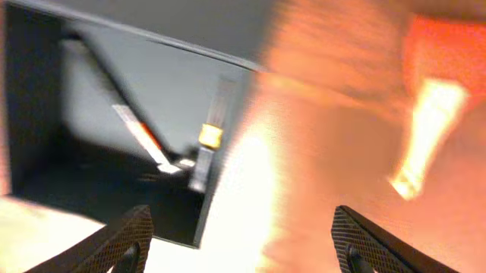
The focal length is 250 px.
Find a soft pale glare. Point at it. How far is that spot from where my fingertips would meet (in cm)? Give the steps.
Where the fingertips would meet: at (240, 225), depth ~ 9.5 cm
Soft pale glare: at (443, 95), depth ~ 24.7 cm
Forward = object depth - fingertip depth = 24.7 - 9.5 = 15.2 cm
Right of the fingertips ~ 20.5 cm
Down from the fingertips ~ -7.6 cm
Straight-line distance = sqrt(forward**2 + right**2 + down**2) = sqrt(15.2**2 + 20.5**2 + (-7.6)**2) = 26.6 cm
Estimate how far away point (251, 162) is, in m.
0.295
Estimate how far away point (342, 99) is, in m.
0.264
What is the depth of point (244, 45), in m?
0.252
